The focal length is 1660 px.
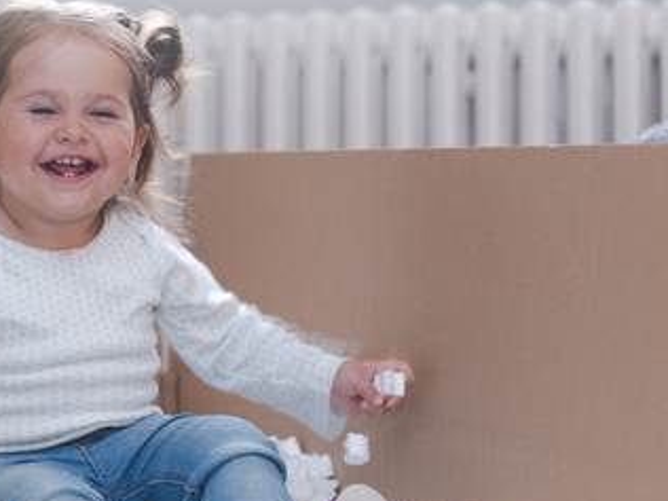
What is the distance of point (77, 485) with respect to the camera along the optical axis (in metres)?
1.07

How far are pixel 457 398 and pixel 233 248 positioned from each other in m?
0.28

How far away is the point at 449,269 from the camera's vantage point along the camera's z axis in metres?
1.13

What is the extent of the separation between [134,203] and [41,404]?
7.1 inches

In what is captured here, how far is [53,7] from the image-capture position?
1189mm

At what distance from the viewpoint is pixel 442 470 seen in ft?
3.81

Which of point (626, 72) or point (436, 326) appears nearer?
point (436, 326)

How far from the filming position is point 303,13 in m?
2.03

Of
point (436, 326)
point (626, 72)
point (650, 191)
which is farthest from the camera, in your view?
point (626, 72)

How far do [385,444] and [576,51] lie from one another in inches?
30.0

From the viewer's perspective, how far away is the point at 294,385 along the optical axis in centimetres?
117

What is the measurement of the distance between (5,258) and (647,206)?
17.6 inches

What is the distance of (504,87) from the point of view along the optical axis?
188cm

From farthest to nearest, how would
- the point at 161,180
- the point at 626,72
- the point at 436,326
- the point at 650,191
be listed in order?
the point at 626,72 → the point at 161,180 → the point at 436,326 → the point at 650,191

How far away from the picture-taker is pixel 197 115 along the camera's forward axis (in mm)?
2003

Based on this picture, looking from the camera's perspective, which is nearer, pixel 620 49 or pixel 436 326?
pixel 436 326

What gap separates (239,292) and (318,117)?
634 millimetres

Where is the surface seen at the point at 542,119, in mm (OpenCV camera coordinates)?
(231, -146, 1875)

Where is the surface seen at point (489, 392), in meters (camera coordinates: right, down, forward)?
(0.10, 0.09, 1.11)

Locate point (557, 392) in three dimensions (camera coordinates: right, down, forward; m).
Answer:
(0.14, 0.09, 1.06)

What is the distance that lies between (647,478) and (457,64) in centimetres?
95

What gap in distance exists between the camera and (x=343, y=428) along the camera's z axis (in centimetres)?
122

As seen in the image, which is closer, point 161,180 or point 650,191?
point 650,191
